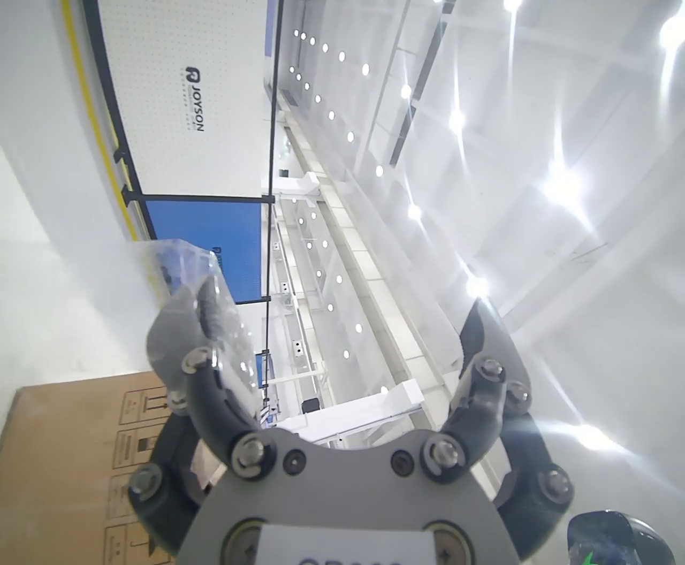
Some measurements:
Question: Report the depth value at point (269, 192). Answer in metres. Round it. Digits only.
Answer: 2.3

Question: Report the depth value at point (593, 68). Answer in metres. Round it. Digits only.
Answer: 2.7

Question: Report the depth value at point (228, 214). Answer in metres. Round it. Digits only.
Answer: 2.3

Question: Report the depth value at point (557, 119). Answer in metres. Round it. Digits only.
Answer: 3.2

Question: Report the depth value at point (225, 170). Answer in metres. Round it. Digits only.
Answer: 2.0

